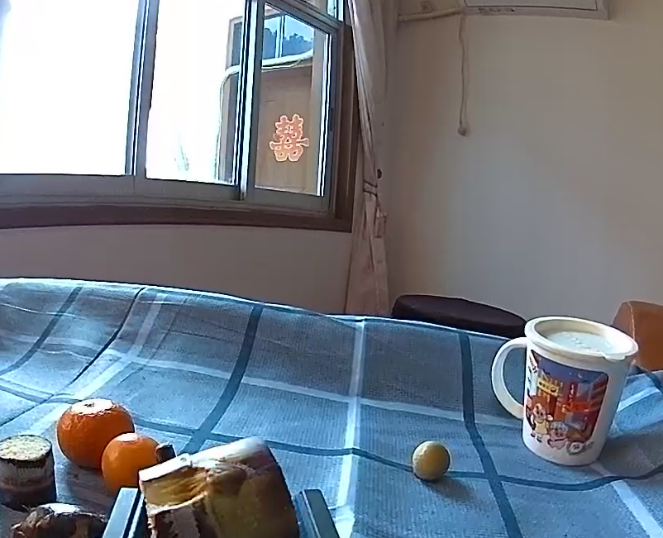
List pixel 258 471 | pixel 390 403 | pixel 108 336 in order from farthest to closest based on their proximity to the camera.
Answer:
pixel 108 336 > pixel 390 403 > pixel 258 471

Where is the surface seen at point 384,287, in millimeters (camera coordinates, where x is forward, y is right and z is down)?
(2593, 273, 87)

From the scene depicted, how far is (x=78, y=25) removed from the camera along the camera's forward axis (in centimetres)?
135.5

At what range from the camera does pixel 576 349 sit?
0.340 metres

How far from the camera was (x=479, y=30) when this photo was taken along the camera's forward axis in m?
2.445

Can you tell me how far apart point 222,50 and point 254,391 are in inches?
71.84

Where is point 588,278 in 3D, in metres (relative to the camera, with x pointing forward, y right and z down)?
(2.222, 1.239, -0.011)

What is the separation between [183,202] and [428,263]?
4.587ft

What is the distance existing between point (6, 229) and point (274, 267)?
1166 mm

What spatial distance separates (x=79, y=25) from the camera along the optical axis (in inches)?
53.53

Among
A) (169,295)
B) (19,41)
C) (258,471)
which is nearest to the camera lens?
(258,471)

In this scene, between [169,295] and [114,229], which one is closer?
[169,295]

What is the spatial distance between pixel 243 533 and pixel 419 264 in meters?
2.649

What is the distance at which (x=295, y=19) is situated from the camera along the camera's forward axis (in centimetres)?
222.8

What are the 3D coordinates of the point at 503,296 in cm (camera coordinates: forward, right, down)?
(245.6, 87.1, 10.4)

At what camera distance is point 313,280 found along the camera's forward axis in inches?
94.04

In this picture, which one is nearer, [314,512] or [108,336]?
[314,512]

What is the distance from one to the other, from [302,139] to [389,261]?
2.662 ft

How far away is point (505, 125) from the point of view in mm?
2421

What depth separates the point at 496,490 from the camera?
0.302 meters

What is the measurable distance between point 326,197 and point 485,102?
0.991 m

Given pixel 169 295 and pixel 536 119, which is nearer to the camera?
pixel 169 295

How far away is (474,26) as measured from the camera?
8.056 ft
